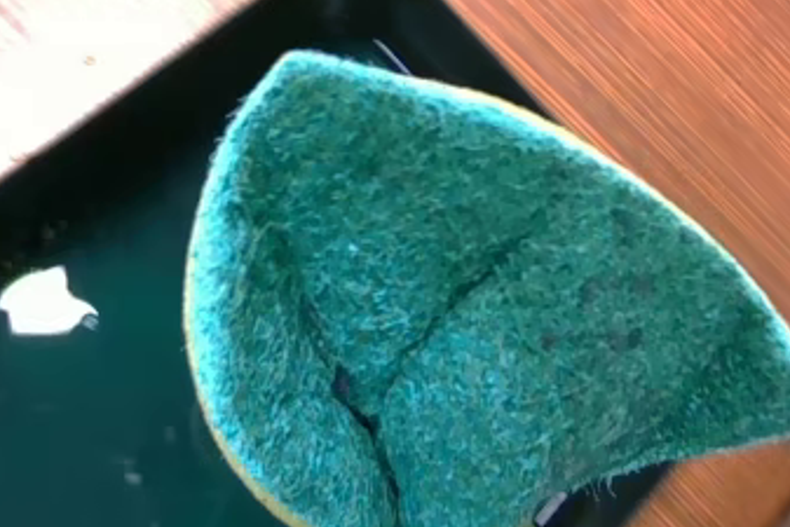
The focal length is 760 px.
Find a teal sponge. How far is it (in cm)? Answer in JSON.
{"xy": [484, 336], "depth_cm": 8.7}
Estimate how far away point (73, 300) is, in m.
0.23
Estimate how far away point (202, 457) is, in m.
0.23
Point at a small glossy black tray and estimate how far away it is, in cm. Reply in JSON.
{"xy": [355, 5], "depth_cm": 25.4}
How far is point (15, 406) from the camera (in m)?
0.22
